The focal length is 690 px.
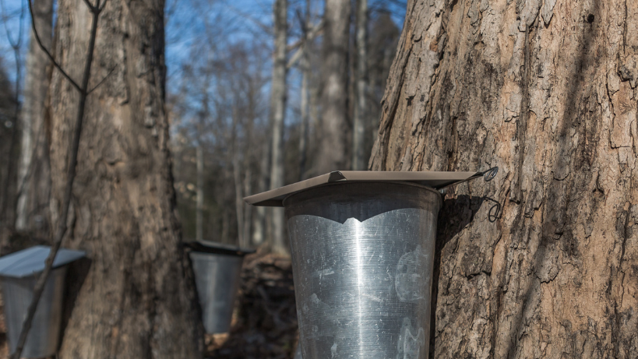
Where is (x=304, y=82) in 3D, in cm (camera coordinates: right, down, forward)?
(-40, -305, 2210)

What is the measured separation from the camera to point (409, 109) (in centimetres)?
194

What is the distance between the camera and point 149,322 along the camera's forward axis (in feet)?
12.6

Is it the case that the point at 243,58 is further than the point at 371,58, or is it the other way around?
the point at 243,58

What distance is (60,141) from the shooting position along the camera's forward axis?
403cm

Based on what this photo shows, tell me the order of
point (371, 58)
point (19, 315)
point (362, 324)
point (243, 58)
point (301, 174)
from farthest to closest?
point (243, 58), point (371, 58), point (301, 174), point (19, 315), point (362, 324)

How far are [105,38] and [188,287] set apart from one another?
1.46 m

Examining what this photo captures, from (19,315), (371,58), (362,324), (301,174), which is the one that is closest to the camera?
(362,324)

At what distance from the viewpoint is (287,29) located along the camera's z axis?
1363 centimetres

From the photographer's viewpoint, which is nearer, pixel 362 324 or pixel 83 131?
pixel 362 324

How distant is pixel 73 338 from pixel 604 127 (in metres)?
3.08

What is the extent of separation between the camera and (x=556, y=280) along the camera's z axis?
160 cm

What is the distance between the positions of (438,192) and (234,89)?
27835 millimetres

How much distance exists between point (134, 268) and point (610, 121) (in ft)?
9.46

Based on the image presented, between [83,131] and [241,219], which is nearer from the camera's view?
[83,131]

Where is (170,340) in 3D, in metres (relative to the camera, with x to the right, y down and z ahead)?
(-0.82, 0.90, 3.90)

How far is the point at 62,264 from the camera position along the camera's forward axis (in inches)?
143

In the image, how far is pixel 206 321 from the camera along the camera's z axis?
4.82m

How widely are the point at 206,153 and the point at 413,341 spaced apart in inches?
1220

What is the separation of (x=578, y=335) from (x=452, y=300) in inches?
12.6

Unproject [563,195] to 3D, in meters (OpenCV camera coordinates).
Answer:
(0.60, 0.04, 1.63)

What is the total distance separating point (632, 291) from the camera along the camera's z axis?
1.55 m

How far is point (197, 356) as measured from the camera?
400cm
